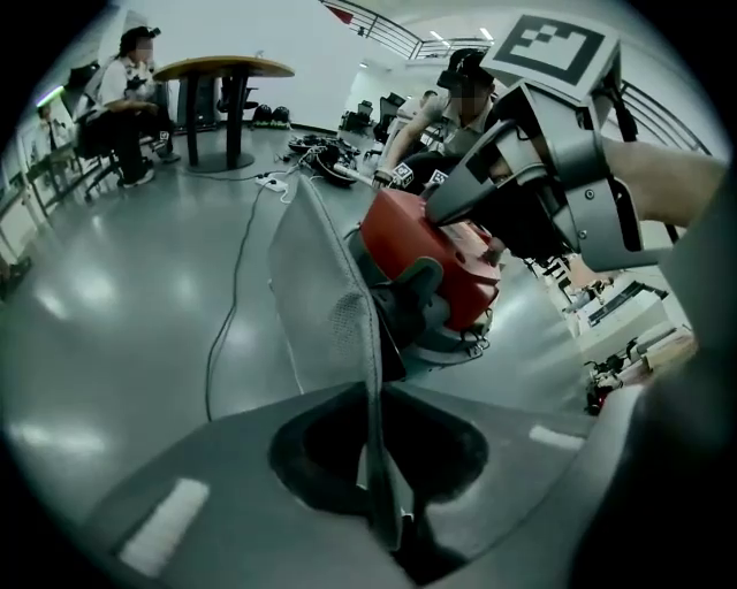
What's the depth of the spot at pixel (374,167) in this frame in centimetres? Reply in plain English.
About 181.8 cm.
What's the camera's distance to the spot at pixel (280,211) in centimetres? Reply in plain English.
I'd estimate 74.0 cm.
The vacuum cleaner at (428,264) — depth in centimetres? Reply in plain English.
Close to 12.0 cm.
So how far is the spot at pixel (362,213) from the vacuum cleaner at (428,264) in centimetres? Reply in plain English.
It's about 99.1 cm.
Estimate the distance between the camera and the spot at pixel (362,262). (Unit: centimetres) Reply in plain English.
It's about 19.8 cm away.
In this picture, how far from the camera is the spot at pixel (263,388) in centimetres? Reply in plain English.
Close to 35.1 cm.
